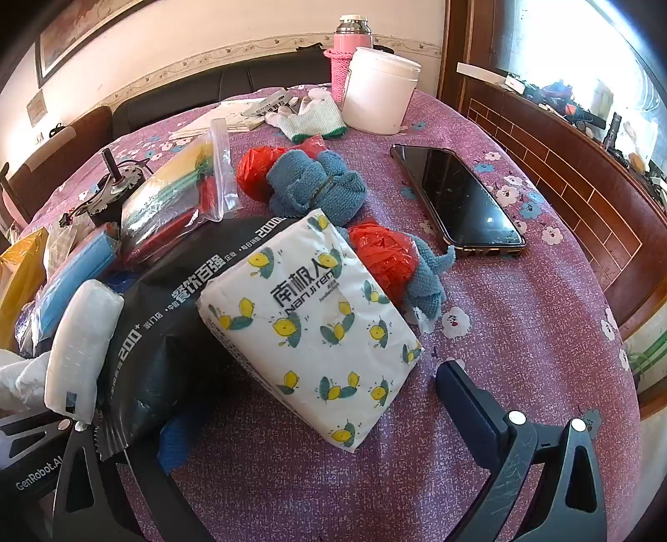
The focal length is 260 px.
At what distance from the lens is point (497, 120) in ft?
2.193

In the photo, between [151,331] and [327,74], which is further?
[327,74]

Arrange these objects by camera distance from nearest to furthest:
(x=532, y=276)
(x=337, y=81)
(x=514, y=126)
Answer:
(x=532, y=276) < (x=337, y=81) < (x=514, y=126)

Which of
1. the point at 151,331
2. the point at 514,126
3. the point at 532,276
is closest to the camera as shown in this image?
the point at 151,331

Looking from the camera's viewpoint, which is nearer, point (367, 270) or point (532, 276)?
point (367, 270)

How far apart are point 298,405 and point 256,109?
43.0 cm

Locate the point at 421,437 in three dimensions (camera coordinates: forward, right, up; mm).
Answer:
(91, 39, -64)

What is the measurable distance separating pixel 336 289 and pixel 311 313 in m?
0.012

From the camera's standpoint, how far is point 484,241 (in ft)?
0.499

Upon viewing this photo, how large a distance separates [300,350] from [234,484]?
0.072m

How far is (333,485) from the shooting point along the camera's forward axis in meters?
0.081

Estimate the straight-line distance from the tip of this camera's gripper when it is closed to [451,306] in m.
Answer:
0.071

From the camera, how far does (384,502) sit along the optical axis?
0.075 m

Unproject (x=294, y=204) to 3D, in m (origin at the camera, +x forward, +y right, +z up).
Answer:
(0.143, -0.020, 0.049)

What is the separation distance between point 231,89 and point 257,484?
5.110 feet

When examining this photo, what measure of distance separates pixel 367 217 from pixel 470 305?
85mm

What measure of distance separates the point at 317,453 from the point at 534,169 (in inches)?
36.70

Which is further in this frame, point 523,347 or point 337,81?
point 337,81

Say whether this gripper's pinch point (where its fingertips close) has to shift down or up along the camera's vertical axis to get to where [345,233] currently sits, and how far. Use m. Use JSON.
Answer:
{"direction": "up", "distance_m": 0.062}

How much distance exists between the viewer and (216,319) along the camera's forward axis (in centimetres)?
6.8

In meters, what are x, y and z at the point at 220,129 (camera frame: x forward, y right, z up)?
(0.111, -0.059, 0.085)

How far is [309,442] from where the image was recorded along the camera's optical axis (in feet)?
0.303

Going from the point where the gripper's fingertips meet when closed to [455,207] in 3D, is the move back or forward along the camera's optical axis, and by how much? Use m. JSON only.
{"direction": "forward", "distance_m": 0.045}

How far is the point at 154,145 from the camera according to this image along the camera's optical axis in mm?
332

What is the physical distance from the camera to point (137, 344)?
6.6 centimetres

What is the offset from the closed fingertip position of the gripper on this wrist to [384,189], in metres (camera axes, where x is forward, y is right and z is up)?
(0.067, 0.044, 0.117)

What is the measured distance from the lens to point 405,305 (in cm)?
11.3
